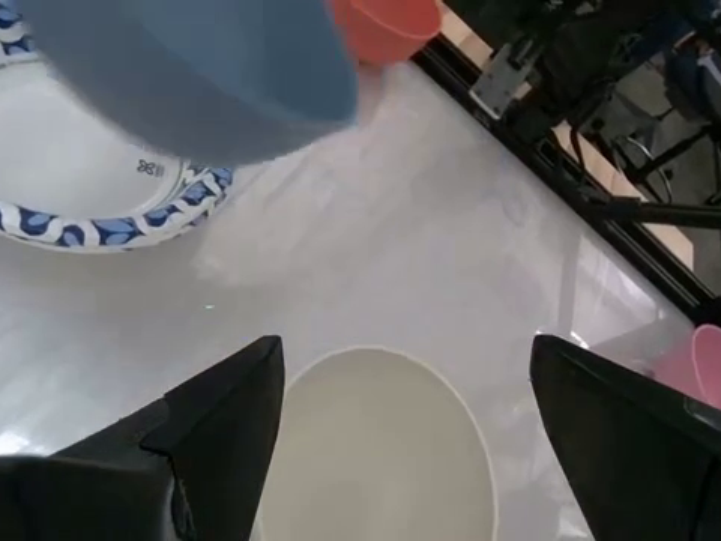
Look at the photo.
I need to know: is the spot at <555, 364> nearer the camera than the spot at <26, 335> is?
yes

For this image, is the spot at <45, 310> less than 0.2 m away from the camera?
no

Please report the distance between the lens and the spot at <672, 385>. I need it in metres. Reply in plain English.
It's about 0.499 m away.

